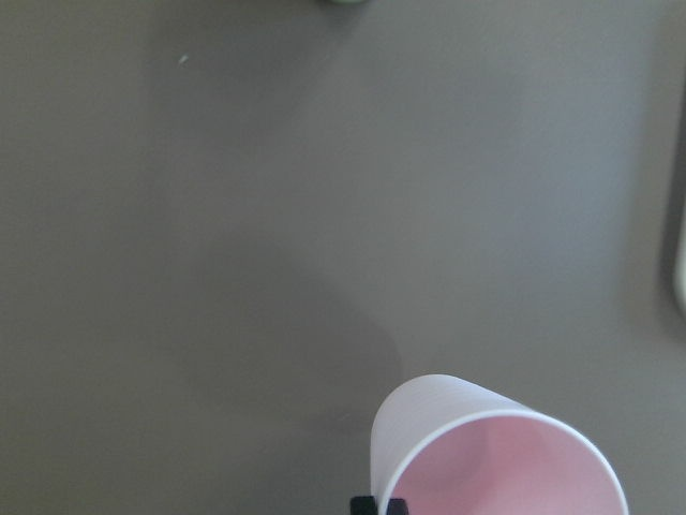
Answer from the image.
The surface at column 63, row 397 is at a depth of 0.227 m.
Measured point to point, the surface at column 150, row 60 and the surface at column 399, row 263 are 0.156 m apart.
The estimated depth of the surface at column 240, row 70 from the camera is 0.244 m.
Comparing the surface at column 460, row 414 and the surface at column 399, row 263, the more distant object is the surface at column 399, row 263.
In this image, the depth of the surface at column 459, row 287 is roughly 0.266 m.
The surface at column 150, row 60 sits 0.236 m from the camera.
